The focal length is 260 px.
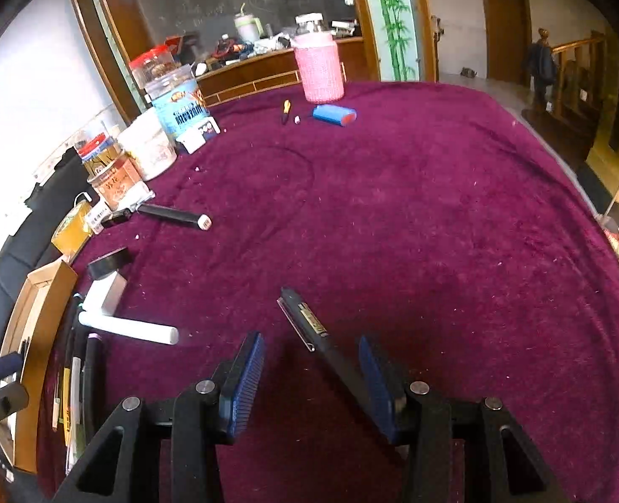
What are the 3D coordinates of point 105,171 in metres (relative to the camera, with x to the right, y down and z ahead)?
(-0.326, -0.136, 0.304)

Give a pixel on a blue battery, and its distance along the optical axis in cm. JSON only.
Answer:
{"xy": [335, 115], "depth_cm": 35.0}

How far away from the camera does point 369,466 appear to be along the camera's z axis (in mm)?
98

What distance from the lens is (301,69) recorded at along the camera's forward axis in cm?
39.7

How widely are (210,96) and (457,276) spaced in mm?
1331

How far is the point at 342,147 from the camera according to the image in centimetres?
30.4

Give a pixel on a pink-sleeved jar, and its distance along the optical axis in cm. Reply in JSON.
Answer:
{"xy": [318, 70], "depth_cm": 38.5}

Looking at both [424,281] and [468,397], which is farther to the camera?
[424,281]

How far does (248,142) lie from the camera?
38.1cm

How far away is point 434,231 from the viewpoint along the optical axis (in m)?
0.190

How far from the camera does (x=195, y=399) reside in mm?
65

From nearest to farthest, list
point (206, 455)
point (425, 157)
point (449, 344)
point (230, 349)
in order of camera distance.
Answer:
point (206, 455) < point (449, 344) < point (230, 349) < point (425, 157)

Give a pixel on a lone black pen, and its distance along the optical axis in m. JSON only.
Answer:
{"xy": [314, 329], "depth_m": 0.149}

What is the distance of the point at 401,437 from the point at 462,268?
139mm

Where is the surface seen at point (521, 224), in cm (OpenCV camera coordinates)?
(18.9, -2.8, 17.3)

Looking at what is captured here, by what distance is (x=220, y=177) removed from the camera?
321mm

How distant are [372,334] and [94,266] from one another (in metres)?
0.278

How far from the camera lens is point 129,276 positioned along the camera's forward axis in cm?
23.8

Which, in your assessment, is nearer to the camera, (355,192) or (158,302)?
(158,302)

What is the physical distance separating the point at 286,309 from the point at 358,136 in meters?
0.253
